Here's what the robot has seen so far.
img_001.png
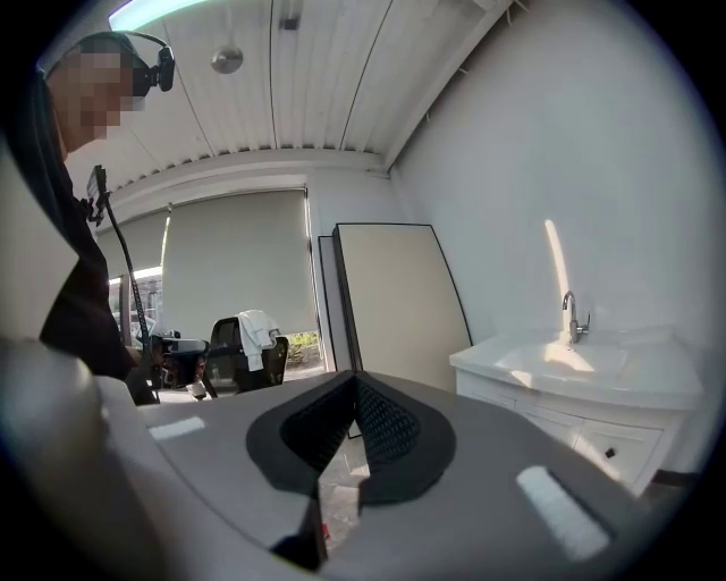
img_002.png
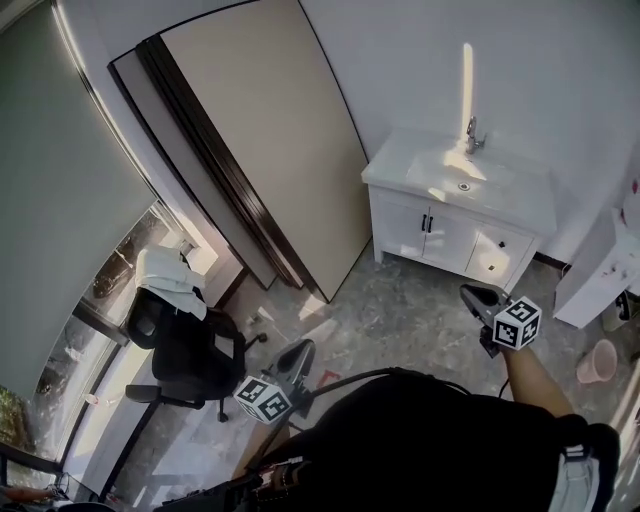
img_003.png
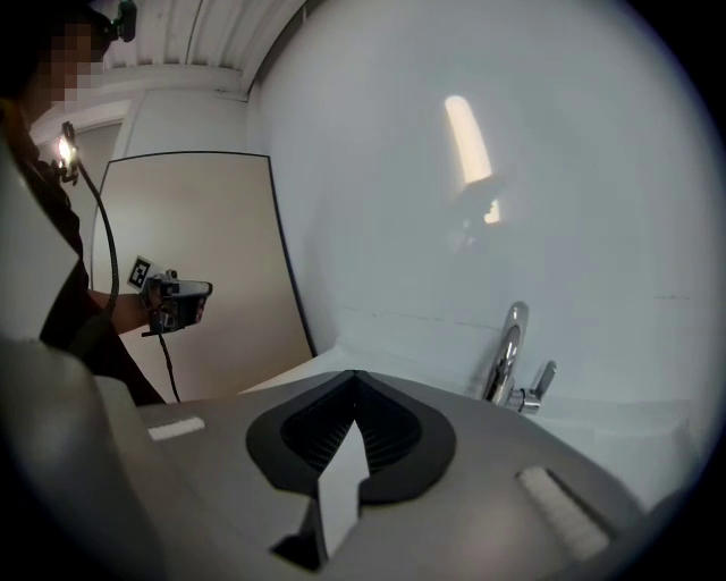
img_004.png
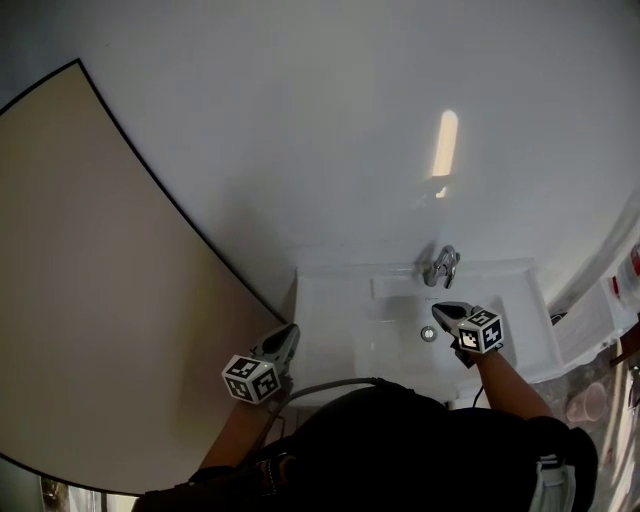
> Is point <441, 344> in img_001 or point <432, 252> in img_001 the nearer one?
point <441, 344> in img_001
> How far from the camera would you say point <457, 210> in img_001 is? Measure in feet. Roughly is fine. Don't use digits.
four feet
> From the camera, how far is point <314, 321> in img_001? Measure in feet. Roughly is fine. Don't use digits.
six feet
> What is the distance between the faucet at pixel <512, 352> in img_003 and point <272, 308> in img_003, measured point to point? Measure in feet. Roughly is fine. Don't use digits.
three feet
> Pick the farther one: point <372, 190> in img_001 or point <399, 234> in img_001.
point <372, 190> in img_001
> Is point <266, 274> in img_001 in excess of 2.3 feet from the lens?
yep
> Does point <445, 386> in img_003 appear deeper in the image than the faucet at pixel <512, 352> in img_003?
yep
